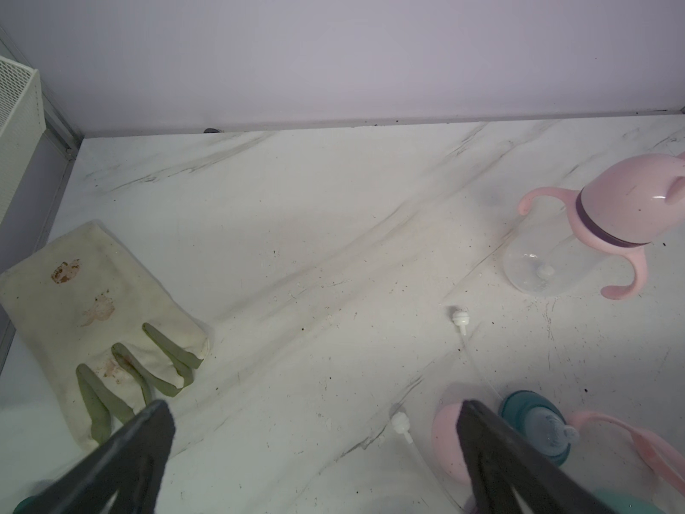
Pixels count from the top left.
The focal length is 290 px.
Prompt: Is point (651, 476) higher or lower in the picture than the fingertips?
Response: In the picture, point (651, 476) appears lower than the fingertips.

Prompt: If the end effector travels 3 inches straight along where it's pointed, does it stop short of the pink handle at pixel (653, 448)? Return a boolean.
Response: True

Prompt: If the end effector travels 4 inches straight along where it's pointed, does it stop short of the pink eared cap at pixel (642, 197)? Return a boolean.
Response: True

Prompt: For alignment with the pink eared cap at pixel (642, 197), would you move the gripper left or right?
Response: Right for the pink eared cap at pixel (642, 197).

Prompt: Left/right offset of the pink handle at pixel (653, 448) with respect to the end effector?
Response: Looks like 33.4 centimetres right.

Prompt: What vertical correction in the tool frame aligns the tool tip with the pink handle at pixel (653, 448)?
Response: The gripper should go 20.6 centimetres down.

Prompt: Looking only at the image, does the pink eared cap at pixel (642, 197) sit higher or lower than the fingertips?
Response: In the image, the pink eared cap at pixel (642, 197) appears higher than the fingertips.

